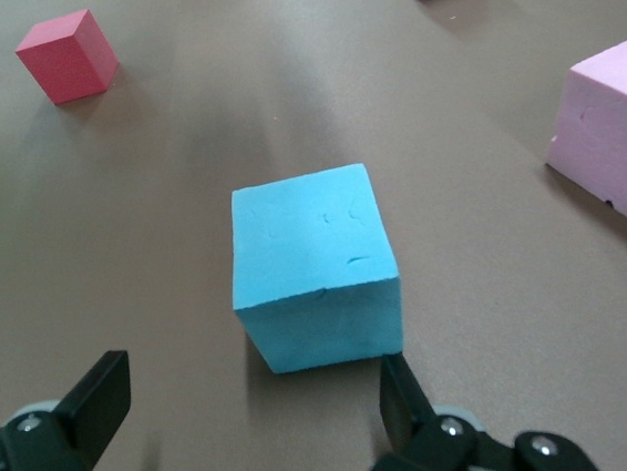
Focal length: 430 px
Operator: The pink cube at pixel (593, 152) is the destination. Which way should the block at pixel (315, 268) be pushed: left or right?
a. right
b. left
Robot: a
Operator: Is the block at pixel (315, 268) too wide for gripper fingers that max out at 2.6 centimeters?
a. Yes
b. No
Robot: a
